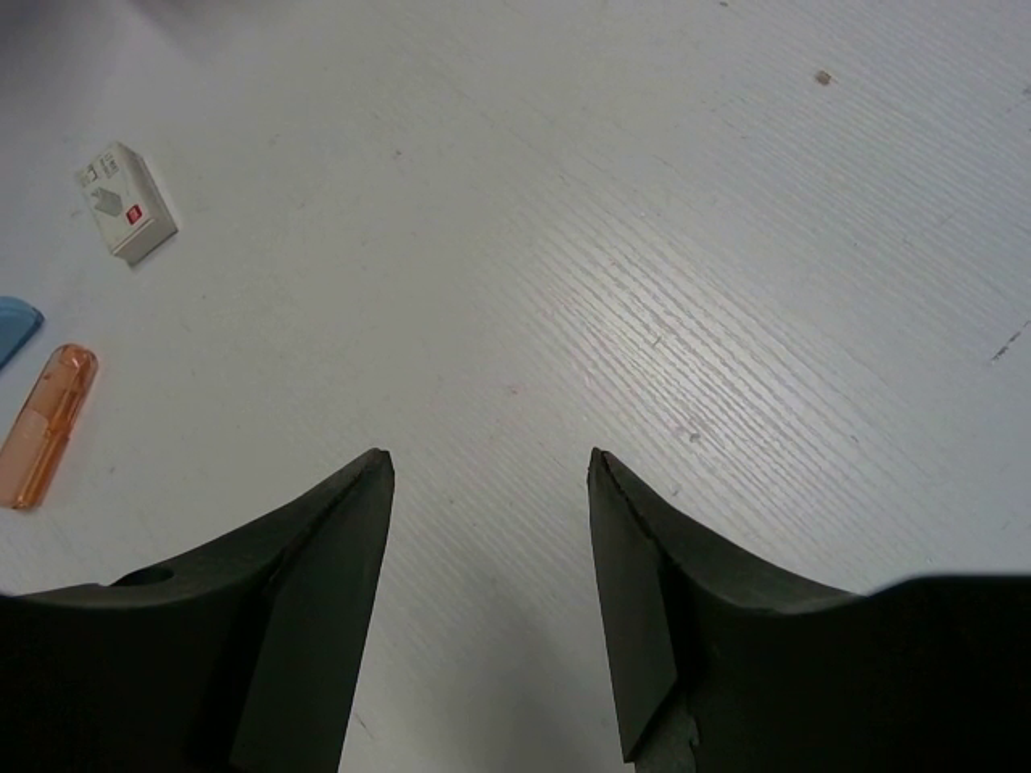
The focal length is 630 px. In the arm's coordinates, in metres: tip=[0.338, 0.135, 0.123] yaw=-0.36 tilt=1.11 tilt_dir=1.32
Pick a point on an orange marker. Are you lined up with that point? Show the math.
Orange marker: pixel (49, 403)
Where the gripper would land if it went straight down: (560, 492)
Error right in the picture ≈ -0.255 m
Error up in the picture ≈ 0.045 m
Picture right, in the arm's axes = (cos(yaw), sin(yaw)) = (cos(-0.36), sin(-0.36)) = (0.936, -0.352)
Picture up, in the arm's axes = (-sin(yaw), cos(yaw)) = (0.352, 0.936)
Move = error right · picture right + error up · picture up = -0.255 · (0.936, -0.352) + 0.045 · (0.352, 0.936) = (-0.223, 0.132) m
Goal = tip + move = (0.338, 0.135) + (-0.223, 0.132) = (0.115, 0.267) m
Length of the move = √((-0.223)² + 0.132²) = 0.259 m
Lined up (within 0.02 m)? 0.259 ≥ 0.02, so no
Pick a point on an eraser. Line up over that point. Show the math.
Eraser: pixel (128, 203)
Where the gripper would land if it went straight down: (560, 492)
Error right in the picture ≈ -0.214 m
Error up in the picture ≈ 0.144 m
Picture right, in the arm's axes = (cos(yaw), sin(yaw)) = (cos(-0.36), sin(-0.36)) = (0.936, -0.352)
Picture up, in the arm's axes = (-sin(yaw), cos(yaw)) = (0.352, 0.936)
Move = error right · picture right + error up · picture up = -0.214 · (0.936, -0.352) + 0.144 · (0.352, 0.936) = (-0.150, 0.210) m
Goal = tip + move = (0.338, 0.135) + (-0.150, 0.210) = (0.188, 0.345) m
Length of the move = √((-0.150)² + 0.210²) = 0.258 m
Already lined up (within 0.02 m)? 0.258 ≥ 0.02, so no
